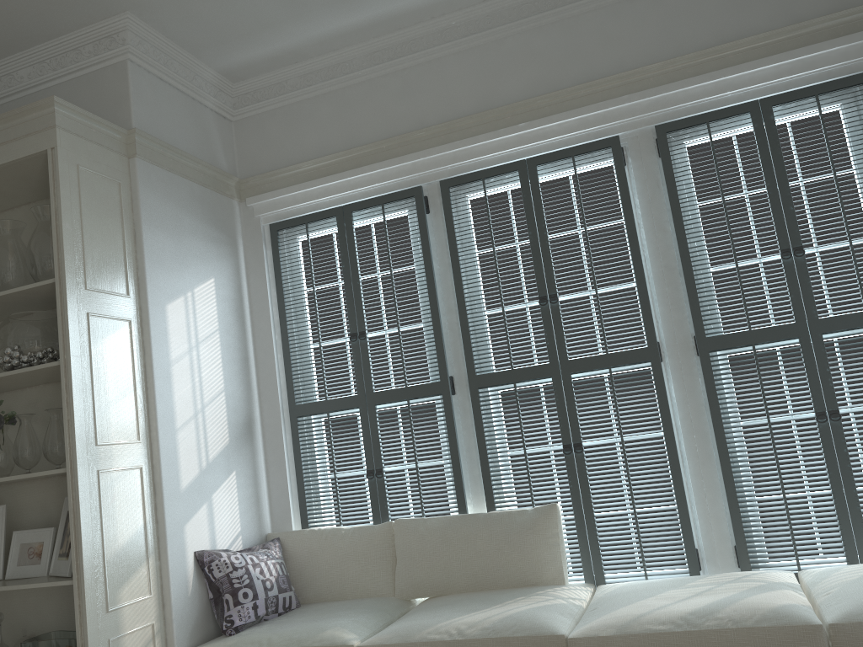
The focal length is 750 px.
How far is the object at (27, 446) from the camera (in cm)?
311.2
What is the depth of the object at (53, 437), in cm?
306.0
